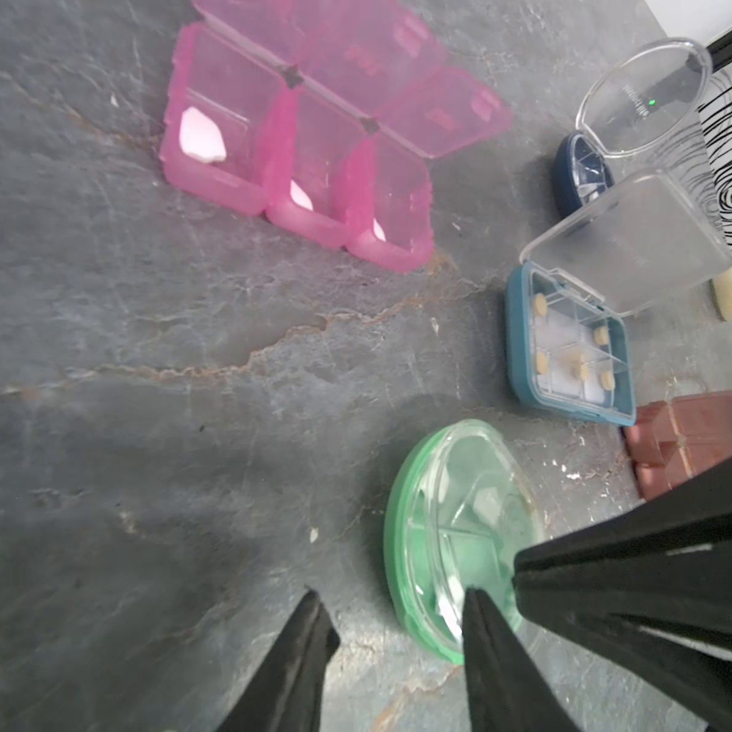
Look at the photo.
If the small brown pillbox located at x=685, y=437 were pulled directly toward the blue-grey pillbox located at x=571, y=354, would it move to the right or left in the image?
Left.
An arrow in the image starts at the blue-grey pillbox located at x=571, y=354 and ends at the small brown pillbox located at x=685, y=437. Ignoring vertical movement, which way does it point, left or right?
Right.
